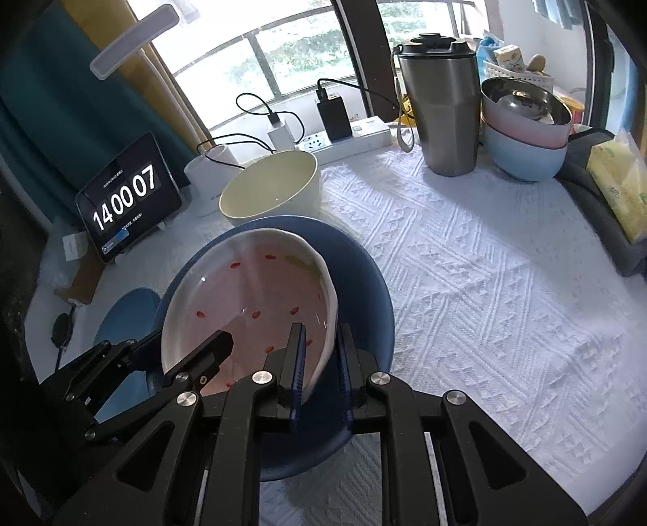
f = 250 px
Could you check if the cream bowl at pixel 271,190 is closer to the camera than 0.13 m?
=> no
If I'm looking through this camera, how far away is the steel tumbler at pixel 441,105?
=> Estimated at 0.192 m.
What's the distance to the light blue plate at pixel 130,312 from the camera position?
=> 0.261 m.
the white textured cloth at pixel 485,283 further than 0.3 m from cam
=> no
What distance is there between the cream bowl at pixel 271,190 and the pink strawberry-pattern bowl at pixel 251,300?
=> I get 0.180 m.
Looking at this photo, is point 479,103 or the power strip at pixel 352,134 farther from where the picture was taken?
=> I think the power strip at pixel 352,134.
